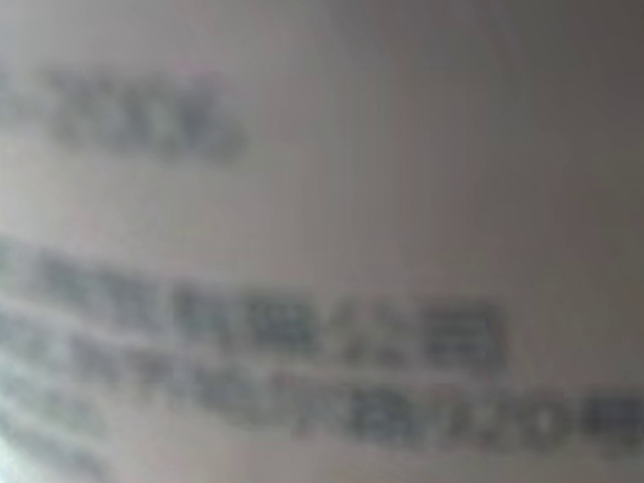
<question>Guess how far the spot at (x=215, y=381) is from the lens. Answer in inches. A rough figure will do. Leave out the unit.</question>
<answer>2</answer>
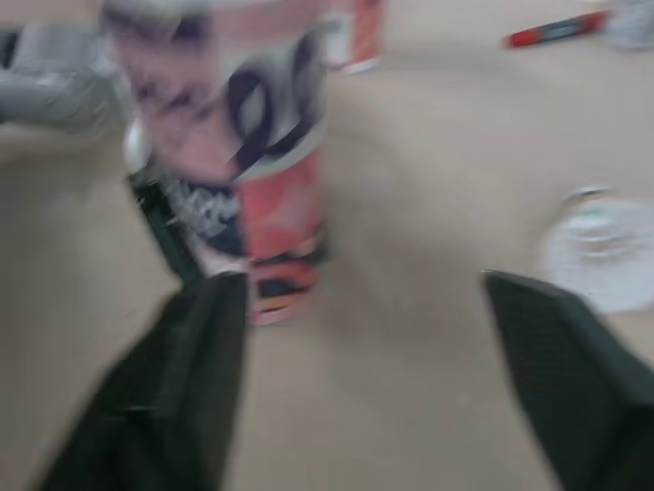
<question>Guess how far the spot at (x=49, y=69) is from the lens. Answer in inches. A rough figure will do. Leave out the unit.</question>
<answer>10</answer>
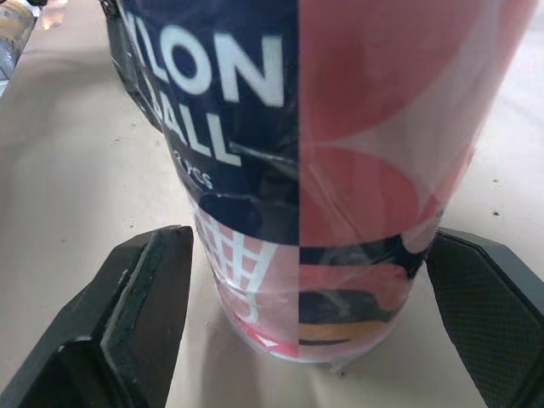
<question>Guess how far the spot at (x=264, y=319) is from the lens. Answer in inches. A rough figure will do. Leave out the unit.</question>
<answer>3</answer>
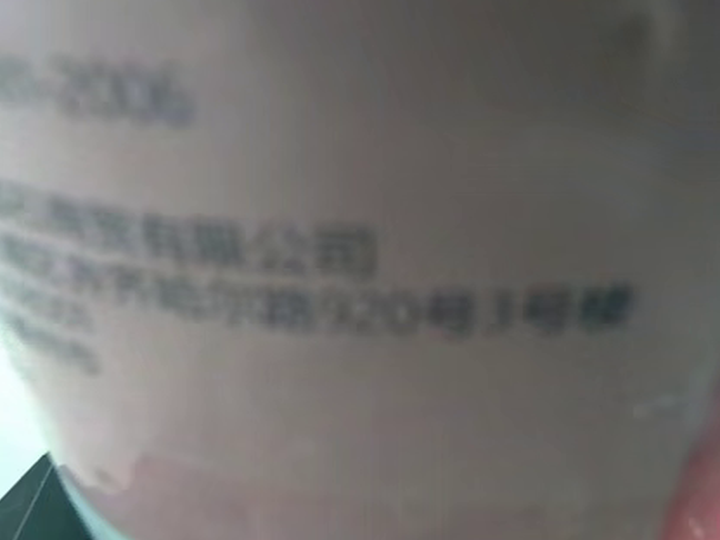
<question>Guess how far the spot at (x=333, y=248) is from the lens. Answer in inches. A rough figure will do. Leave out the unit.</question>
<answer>2</answer>
